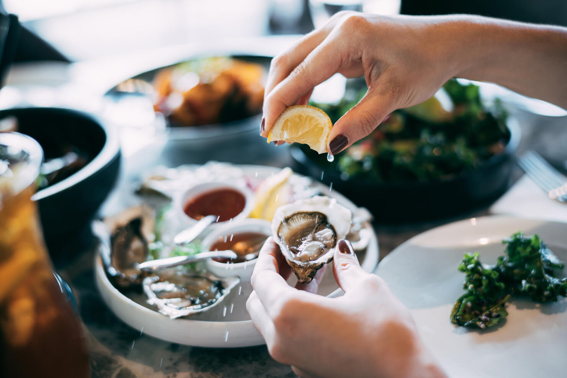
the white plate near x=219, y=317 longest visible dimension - 9 inches
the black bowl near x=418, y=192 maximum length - 10 inches
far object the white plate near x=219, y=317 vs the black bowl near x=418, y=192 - The black bowl
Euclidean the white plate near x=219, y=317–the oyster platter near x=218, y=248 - 3 inches
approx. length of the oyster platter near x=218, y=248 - 11 inches
